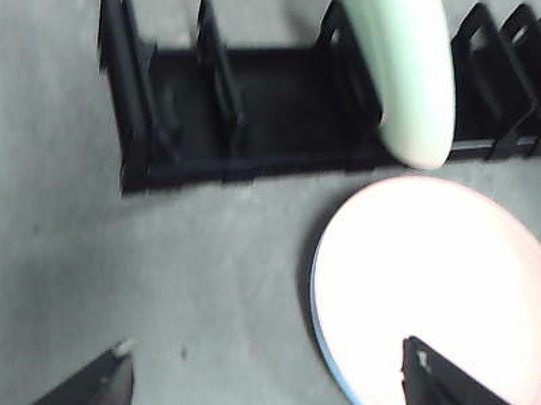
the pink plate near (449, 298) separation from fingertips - 357 millimeters
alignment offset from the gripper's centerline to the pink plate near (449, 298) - right by 131 millimeters, down by 148 millimeters
